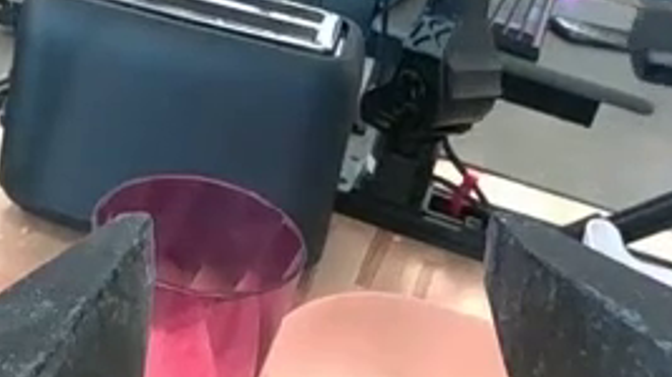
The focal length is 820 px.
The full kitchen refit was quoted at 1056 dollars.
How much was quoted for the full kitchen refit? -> The full kitchen refit was quoted at 1056 dollars.
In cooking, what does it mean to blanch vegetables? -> It means briefly boiling them and then cooling them quickly in ice water.
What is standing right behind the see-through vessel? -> A dark toaster
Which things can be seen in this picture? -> There is a dark toaster, a see-through pink tumbler, a smooth peach-coloured object, black mechanical equipment with a bit of red, and two dark gripper fingers on a wooden surface.
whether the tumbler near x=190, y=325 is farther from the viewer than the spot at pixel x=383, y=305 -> No
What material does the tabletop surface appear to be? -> Light wood
